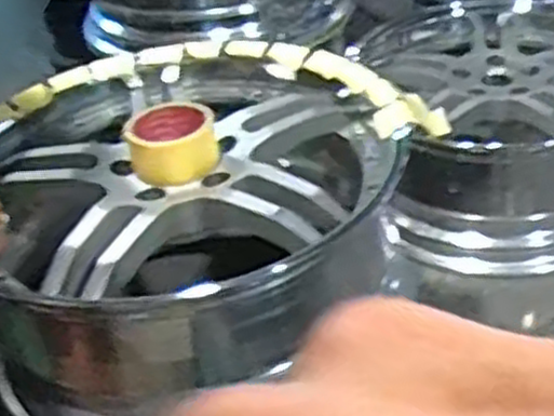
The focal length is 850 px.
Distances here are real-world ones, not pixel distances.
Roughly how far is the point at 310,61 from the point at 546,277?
49.9 centimetres

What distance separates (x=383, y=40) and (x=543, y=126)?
32.8cm

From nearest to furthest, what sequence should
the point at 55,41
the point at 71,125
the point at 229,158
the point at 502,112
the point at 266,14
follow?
1. the point at 229,158
2. the point at 71,125
3. the point at 502,112
4. the point at 266,14
5. the point at 55,41

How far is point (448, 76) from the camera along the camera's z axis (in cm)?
133.6

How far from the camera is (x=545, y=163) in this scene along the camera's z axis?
1192 mm

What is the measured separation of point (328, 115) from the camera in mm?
973

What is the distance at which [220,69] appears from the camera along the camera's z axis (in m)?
1.12

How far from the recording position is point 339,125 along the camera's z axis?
963 mm

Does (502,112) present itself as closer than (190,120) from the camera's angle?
No

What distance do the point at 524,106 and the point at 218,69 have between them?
0.43 m

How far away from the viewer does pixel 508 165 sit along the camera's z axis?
47.32 inches

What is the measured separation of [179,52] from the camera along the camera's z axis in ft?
3.59

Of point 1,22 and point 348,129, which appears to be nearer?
point 348,129

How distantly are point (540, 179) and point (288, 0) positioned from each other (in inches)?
20.89

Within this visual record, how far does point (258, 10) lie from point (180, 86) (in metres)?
0.38

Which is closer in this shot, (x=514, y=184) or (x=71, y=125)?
(x=71, y=125)

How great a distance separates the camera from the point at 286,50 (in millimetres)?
1075

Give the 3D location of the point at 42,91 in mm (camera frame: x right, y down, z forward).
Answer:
(-283, -142, 1051)

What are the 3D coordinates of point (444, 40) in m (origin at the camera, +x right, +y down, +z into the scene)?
(0.275, -0.275, 1.368)

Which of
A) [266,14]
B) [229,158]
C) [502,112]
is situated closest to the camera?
[229,158]

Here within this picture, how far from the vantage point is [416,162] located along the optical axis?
1.20 metres

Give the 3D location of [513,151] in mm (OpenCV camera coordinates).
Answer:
(341, -81, 1198)

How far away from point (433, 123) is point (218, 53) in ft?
1.15
